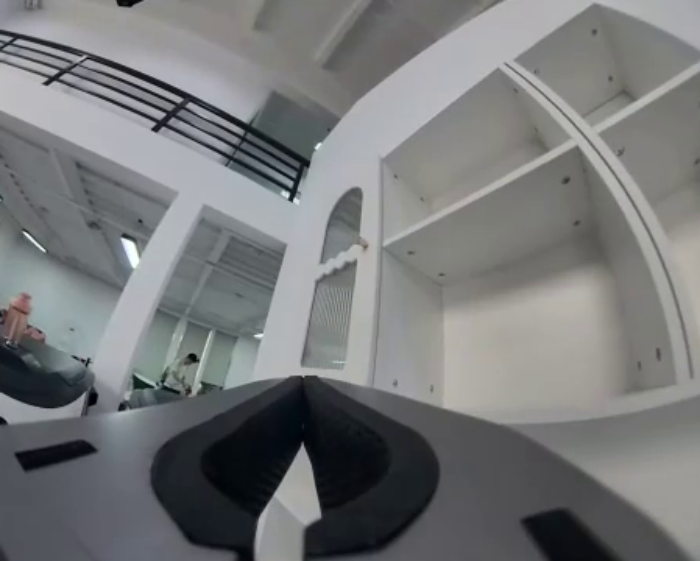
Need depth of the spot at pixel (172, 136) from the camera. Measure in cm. I'd estimate 165.1 cm.
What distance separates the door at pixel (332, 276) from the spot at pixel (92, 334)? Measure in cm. 726.5 cm or so.
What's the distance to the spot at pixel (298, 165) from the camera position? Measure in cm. I'd estimate 257.5 cm.
